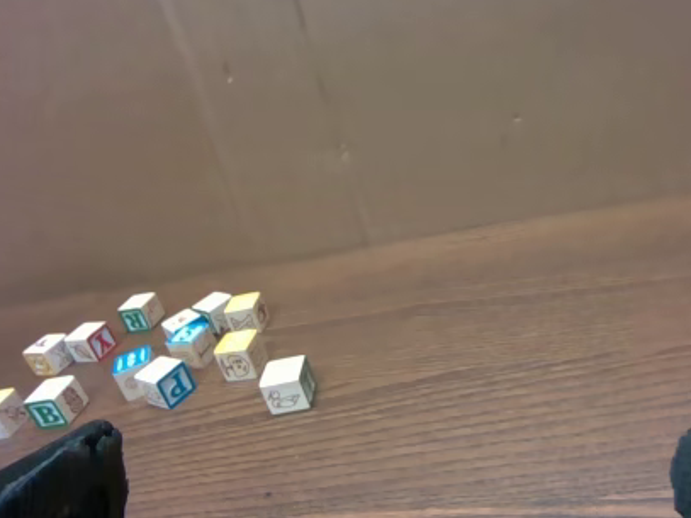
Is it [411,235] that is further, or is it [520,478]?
[411,235]

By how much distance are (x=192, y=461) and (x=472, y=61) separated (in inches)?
17.34

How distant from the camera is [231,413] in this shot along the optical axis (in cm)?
44.5

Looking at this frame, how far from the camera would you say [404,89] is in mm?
575

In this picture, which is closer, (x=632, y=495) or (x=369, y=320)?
(x=632, y=495)

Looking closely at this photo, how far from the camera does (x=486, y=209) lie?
614mm

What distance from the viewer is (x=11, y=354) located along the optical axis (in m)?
0.682

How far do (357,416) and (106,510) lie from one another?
1.030 ft

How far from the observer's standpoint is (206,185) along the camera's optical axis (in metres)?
0.686

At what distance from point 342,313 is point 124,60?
1.231 ft

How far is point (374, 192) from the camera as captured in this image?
2.085 ft

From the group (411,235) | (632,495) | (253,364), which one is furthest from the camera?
(411,235)

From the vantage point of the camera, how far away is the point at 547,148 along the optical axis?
1.862ft

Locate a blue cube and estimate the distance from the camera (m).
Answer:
(165, 384), 0.468 m

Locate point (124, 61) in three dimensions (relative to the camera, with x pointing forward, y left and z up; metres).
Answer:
(0.636, 0.241, 0.218)

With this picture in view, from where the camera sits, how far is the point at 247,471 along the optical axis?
0.380 meters

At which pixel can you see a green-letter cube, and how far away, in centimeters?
(48, 405), 49.4 centimeters

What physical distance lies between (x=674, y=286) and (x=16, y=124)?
2.456ft

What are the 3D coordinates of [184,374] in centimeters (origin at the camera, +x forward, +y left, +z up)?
(48.1, 13.3, -9.6)
